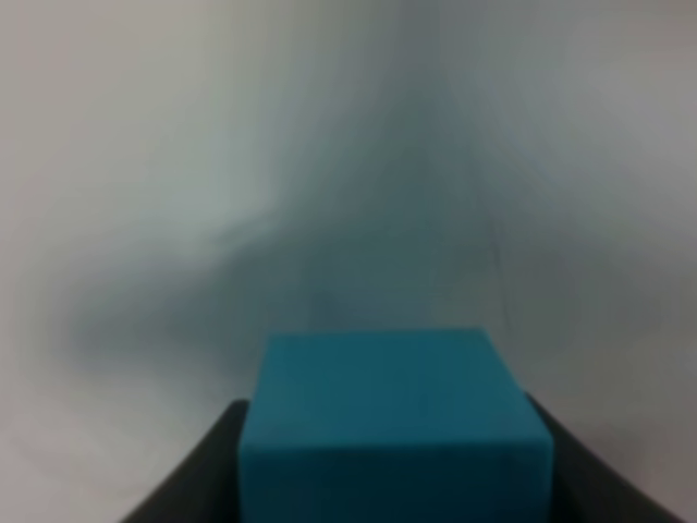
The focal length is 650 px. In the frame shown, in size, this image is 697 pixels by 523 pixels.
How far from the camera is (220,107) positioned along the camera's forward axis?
0.146m

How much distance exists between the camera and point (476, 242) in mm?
152

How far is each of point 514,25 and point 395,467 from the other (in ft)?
0.330

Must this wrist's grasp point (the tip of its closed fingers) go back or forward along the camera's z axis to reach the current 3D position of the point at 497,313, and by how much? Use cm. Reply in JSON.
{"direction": "forward", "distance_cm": 3.5}

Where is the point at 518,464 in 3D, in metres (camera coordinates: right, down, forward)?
(0.024, 0.028, 0.093)

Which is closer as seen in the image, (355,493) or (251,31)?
(355,493)

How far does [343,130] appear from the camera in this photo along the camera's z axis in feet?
0.483

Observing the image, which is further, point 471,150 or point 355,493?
point 471,150

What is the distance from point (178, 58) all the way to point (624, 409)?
0.370ft

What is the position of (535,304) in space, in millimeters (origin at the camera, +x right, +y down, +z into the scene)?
(45, 9, 155)

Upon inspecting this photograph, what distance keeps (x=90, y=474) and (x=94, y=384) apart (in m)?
0.064

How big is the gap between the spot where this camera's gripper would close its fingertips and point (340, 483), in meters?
0.028

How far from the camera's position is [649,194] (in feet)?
0.496

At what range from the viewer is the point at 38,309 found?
0.500ft

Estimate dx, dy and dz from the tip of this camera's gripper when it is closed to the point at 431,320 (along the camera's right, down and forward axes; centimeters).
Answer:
(1.6, -1.8, 3.5)

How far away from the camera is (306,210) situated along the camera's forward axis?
150 millimetres

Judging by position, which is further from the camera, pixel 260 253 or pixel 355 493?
pixel 260 253

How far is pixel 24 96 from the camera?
0.474 feet

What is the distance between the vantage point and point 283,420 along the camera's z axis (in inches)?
3.85

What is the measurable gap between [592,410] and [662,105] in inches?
2.85

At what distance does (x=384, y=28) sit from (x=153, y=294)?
0.079m

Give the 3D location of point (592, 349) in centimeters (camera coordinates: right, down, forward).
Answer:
(5.9, 2.0, 15.7)

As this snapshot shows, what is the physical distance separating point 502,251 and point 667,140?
0.044 metres

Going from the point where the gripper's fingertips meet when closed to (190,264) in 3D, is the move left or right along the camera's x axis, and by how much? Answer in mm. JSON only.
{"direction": "left", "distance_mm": 41}

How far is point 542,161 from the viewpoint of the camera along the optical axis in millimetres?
149
